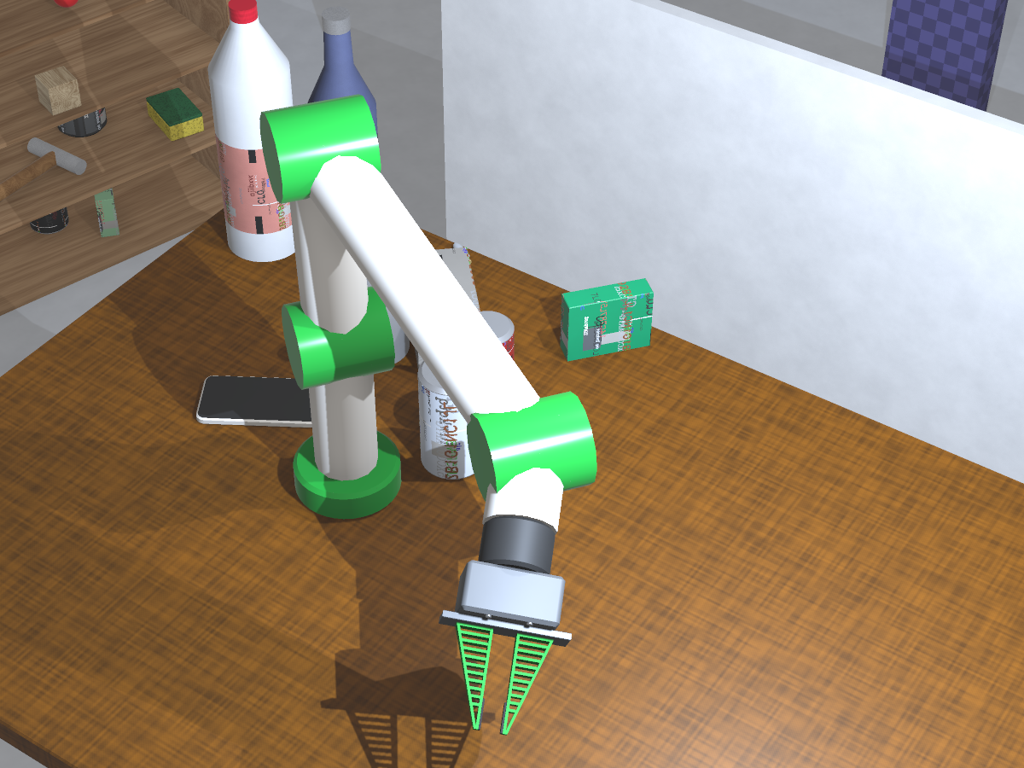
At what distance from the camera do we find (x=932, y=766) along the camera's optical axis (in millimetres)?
1710

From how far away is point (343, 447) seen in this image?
1.893m

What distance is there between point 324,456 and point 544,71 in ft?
2.681

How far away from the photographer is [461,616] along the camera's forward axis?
5.160ft

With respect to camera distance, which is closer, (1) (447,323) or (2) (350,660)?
(1) (447,323)

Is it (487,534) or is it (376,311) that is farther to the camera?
(376,311)

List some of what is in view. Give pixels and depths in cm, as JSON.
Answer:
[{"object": "box", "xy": [606, 319], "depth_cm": 208.6}, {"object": "bottle", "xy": [237, 108], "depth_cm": 210.0}]

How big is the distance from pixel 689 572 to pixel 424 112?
1937mm

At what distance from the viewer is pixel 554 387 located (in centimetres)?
207.8

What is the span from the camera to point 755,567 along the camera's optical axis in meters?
1.885

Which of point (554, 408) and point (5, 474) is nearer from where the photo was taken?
point (554, 408)

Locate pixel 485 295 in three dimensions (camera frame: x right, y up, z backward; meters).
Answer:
(-0.030, 0.099, -2.194)

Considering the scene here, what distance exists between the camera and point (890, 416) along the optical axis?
252.7 centimetres

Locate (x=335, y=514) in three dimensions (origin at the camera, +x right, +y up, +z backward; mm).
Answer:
(-173, -129, -1924)

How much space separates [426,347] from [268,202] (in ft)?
1.941

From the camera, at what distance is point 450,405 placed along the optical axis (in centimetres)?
190.2

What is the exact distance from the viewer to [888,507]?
76.66 inches

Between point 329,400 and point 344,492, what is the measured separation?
4.19 inches
